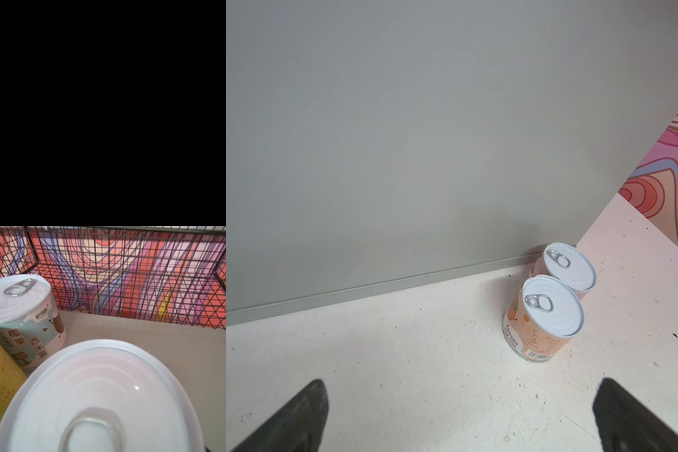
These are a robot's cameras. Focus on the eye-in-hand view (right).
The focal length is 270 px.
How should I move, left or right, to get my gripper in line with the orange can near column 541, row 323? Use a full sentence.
In the photo, the orange can near column 541, row 323 is found to the right of the gripper.
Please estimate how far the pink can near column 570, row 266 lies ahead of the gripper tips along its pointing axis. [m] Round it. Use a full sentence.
The approach-axis offset between the TCP and the pink can near column 570, row 266 is 0.25 m.
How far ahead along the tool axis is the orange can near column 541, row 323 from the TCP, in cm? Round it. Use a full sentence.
Moving straight along its axis, the tool tip reaches the level of the orange can near column 541, row 323 after 16 cm.
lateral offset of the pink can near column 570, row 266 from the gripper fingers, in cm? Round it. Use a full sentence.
With respect to the gripper tips, the lateral displacement of the pink can near column 570, row 266 is 15 cm right.
